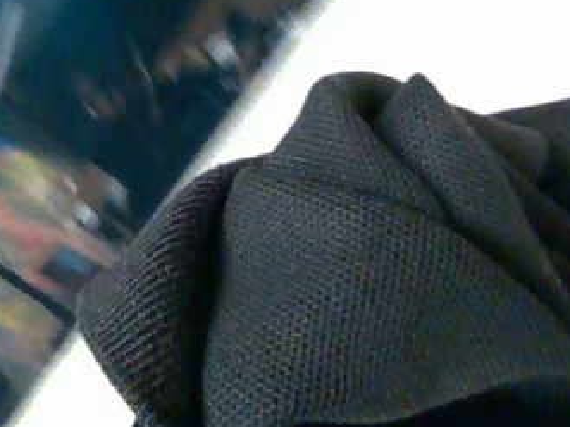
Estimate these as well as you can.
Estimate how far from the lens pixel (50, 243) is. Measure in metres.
1.883m
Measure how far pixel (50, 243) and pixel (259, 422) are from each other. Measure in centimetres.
199.1cm
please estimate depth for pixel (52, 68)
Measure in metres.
1.867m
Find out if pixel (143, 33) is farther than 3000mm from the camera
no
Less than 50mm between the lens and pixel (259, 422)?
no
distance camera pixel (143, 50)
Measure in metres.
1.930m
